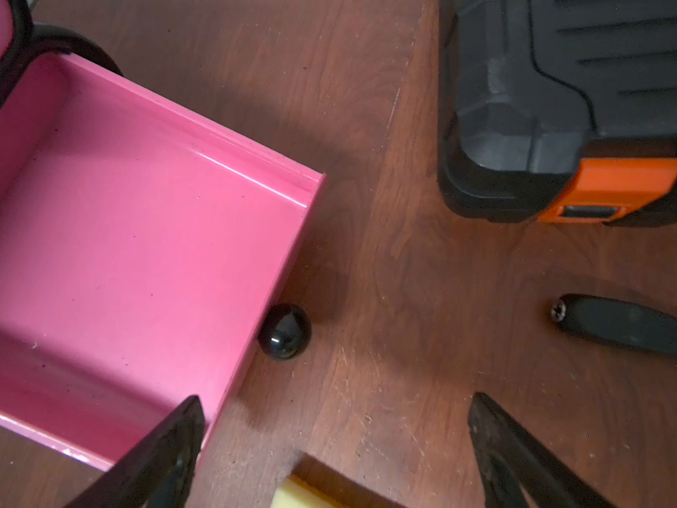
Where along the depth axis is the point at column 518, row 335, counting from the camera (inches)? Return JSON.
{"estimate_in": 6.9}
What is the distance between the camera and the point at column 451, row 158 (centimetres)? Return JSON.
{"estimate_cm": 15.0}
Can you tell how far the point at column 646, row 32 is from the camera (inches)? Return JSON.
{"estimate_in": 5.0}
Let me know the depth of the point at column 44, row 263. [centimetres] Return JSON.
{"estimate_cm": 16.9}
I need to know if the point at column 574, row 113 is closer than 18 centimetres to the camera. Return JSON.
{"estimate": true}
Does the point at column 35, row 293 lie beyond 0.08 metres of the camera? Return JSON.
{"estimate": true}
